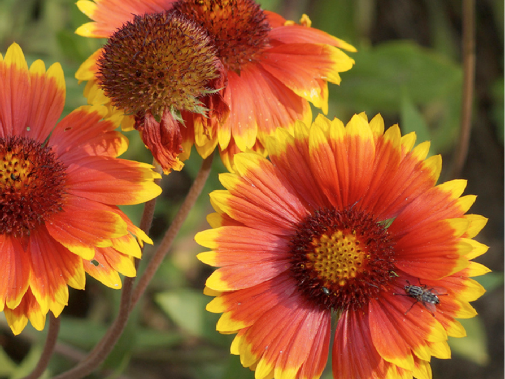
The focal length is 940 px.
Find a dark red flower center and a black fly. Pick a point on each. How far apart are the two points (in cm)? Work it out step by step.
Dark red flower center: at (159, 66), depth ≈ 19.4 cm
Black fly: at (422, 296), depth ≈ 20.4 cm
Difference in the image plane ≈ 7.5 cm
Depth difference = 20.4 − 19.4 = 1.0 cm
Total distance = √(difference in the image plane² + depth difference²) = √(7.5² + 1.0²) = 7.6 cm
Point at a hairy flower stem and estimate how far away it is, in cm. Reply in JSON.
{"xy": [173, 230], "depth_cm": 21.3}
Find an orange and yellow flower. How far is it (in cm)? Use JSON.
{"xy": [342, 257], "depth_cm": 21.3}
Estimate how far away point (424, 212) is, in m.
0.211
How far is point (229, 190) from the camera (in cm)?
21.0
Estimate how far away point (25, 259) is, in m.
0.204
